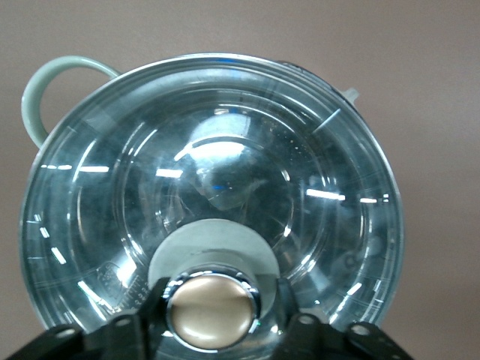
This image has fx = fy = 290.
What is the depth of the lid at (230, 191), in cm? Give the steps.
True size ≈ 23.0 cm
Endpoints: (26, 193), (396, 191)
Size in the image = √((396 − 26)² + (193 − 191)²) = 370 px
Distance = focal length × true size / size in the image = 290 × 23.0 / 370 = 18.0 cm
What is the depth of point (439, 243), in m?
0.344
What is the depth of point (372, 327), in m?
0.105
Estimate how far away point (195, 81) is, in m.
0.170
